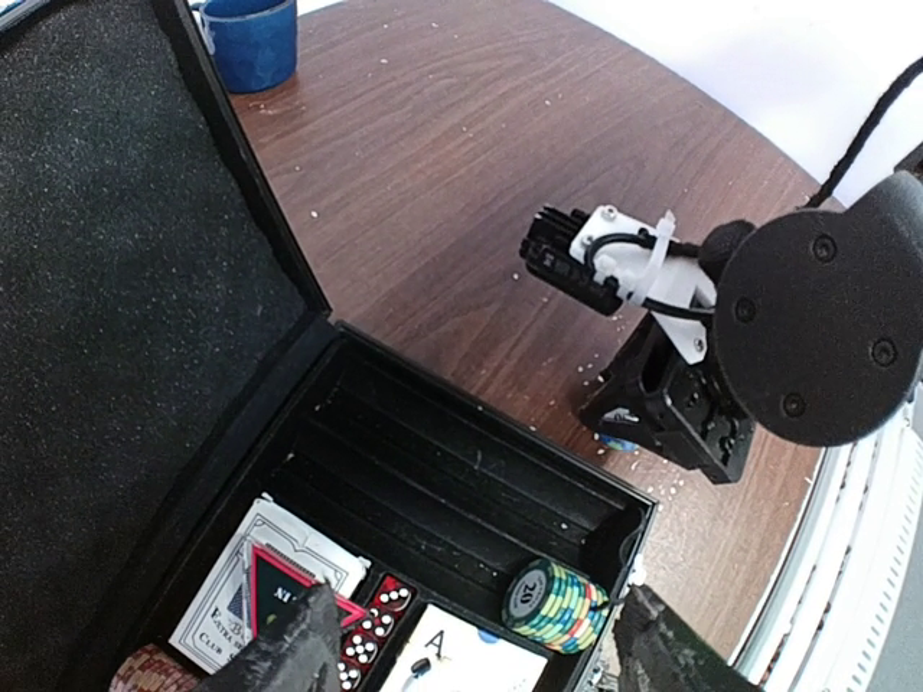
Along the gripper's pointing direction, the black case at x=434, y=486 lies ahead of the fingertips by 14 centimetres.
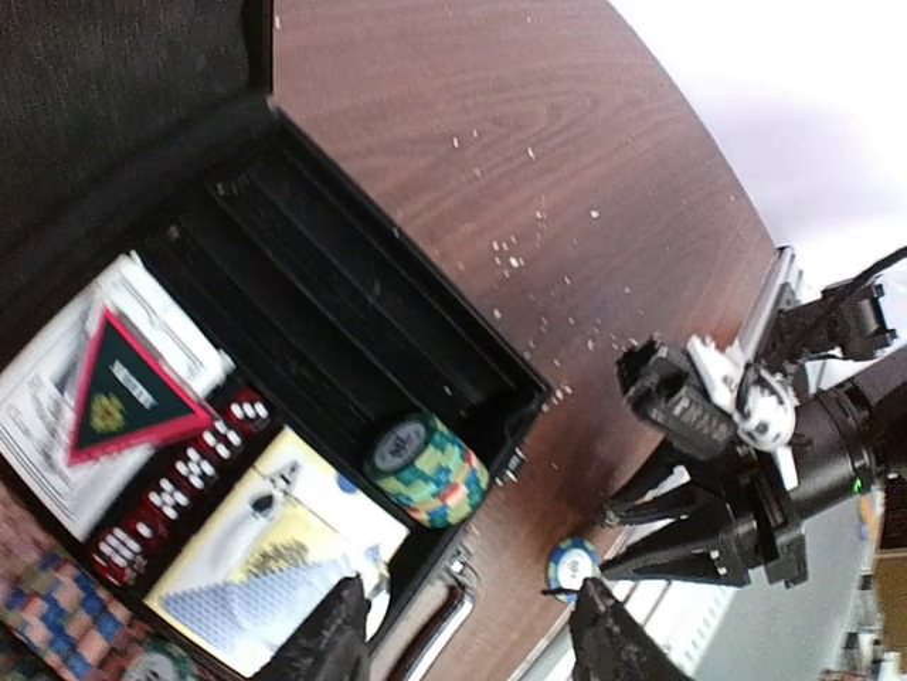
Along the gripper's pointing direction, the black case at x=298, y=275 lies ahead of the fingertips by 15 centimetres.
